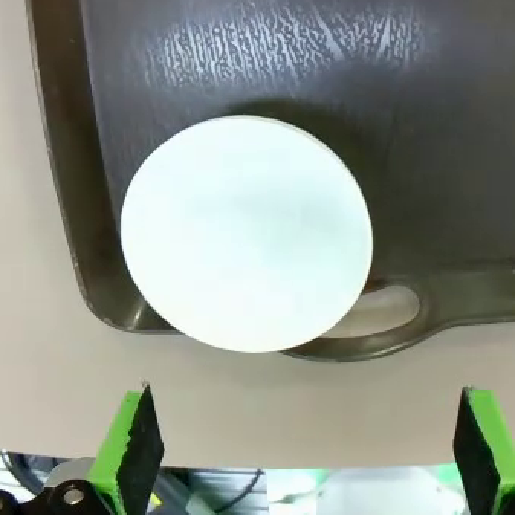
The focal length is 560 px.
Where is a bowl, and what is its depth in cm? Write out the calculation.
Location: (246, 236)
Edge pixels: (133, 177), (361, 291)
Size in pixels = sqrt((361 - 133)^2 + (291 - 177)^2) = 255 px
Physical size ≈ 11.2 cm
Distance = focal length * physical size / size in pixels = 560 * 11.2 / 255 = 24.6 cm
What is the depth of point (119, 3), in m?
0.249
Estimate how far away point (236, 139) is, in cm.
22.0
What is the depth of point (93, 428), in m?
0.369
